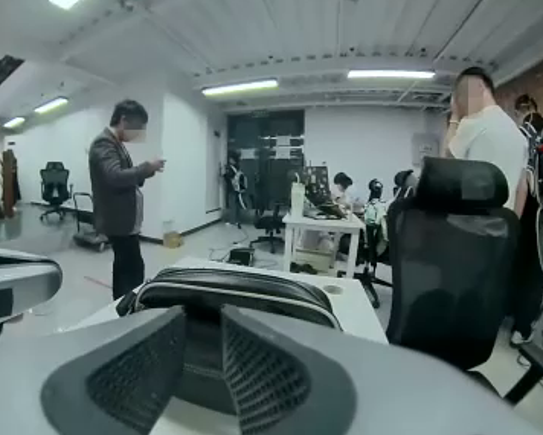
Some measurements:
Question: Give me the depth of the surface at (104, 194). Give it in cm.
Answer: 102.3 cm.

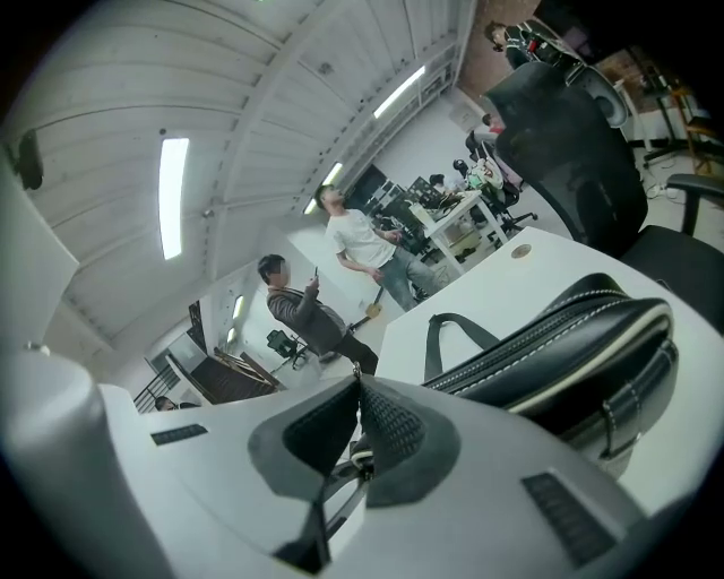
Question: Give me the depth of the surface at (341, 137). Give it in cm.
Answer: 239.2 cm.

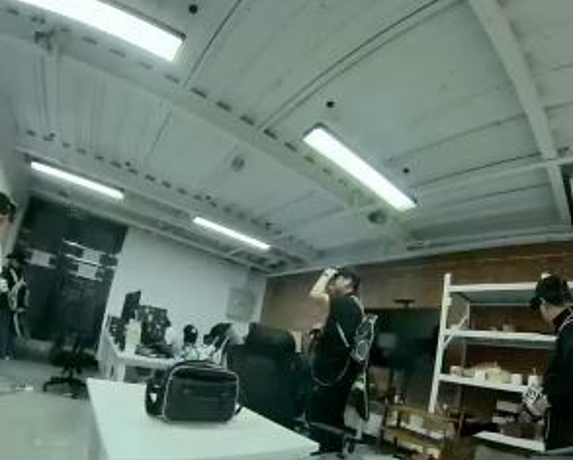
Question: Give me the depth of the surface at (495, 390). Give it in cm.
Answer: 208.5 cm.

